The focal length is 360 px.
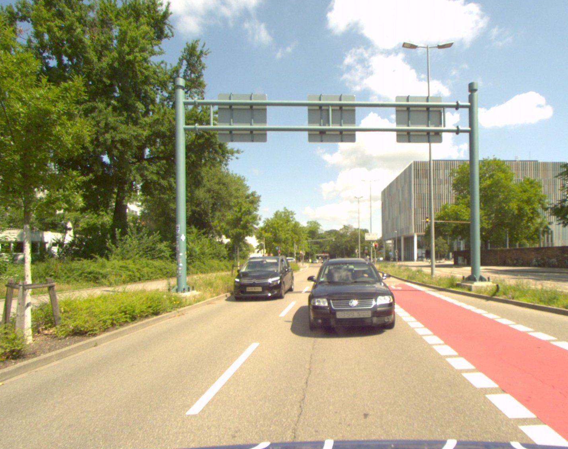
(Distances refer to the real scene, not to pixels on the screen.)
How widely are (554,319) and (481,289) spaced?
171 inches

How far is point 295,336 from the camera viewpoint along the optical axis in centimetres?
745

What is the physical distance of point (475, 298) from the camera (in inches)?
425

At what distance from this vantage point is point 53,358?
252 inches

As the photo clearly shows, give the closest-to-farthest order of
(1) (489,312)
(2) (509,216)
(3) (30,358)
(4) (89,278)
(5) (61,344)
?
(3) (30,358) → (5) (61,344) → (1) (489,312) → (4) (89,278) → (2) (509,216)

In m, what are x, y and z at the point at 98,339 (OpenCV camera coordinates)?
(-3.66, 2.35, 7.66)

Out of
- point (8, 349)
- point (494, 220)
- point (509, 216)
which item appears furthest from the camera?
point (494, 220)

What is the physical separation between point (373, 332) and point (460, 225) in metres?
45.6

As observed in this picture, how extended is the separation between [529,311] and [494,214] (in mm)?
45790

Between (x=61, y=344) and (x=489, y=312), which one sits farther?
(x=489, y=312)

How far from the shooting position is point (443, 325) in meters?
7.55

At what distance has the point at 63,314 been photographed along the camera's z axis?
321 inches

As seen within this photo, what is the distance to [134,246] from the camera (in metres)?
22.3

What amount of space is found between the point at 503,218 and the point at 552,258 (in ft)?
39.5

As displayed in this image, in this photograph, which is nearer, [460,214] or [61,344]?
[61,344]

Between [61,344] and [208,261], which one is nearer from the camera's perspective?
[61,344]

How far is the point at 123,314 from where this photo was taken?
8.69m

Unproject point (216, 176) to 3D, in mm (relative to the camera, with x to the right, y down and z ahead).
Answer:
(-6396, -4629, 38374)

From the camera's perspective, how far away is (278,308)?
11707 millimetres

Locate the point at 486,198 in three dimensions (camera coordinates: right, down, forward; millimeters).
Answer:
(28391, -3611, 47626)

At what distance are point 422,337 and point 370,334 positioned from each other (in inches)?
41.3

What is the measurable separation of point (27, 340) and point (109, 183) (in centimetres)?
1845

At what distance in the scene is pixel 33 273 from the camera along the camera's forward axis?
59.9 feet
